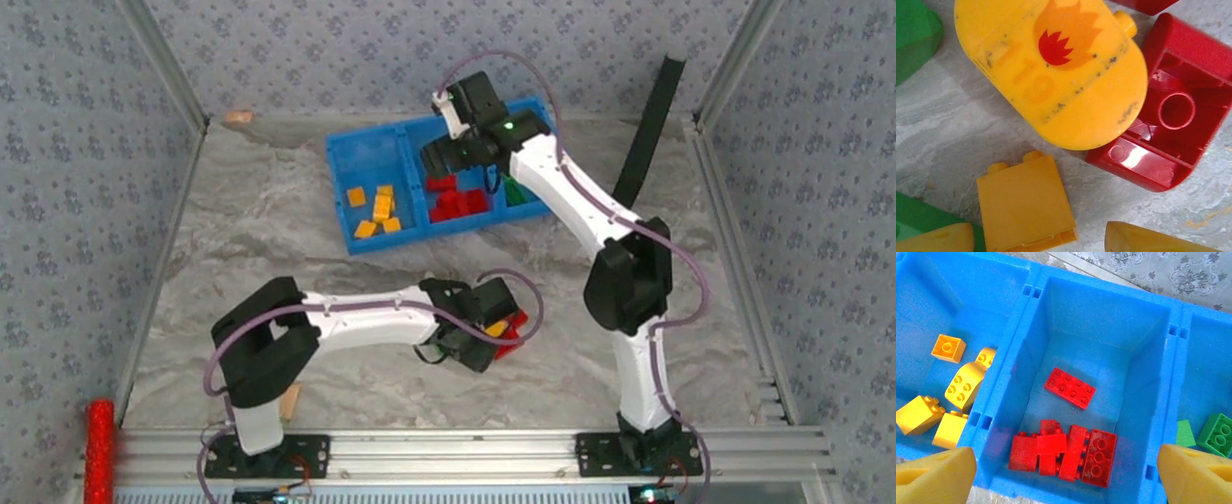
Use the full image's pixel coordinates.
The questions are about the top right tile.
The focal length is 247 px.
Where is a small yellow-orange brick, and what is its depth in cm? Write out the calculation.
Pixel: (1026, 209)
Endpoints: (981, 218), (1065, 192)
Size in pixels = √((1065 − 981)² + (218 − 192)²) = 88 px
Real size ≈ 3.2 cm
Distance from the camera = focal length × real size / size in pixels = 247 × 3.2 / 88 = 9.0 cm
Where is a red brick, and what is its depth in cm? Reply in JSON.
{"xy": [1170, 112], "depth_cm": 8.8}
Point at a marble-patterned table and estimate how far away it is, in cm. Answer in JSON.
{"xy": [925, 124], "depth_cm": 10.4}
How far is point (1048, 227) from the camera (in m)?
0.083
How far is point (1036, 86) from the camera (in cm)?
7.1
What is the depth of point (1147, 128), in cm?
9.8
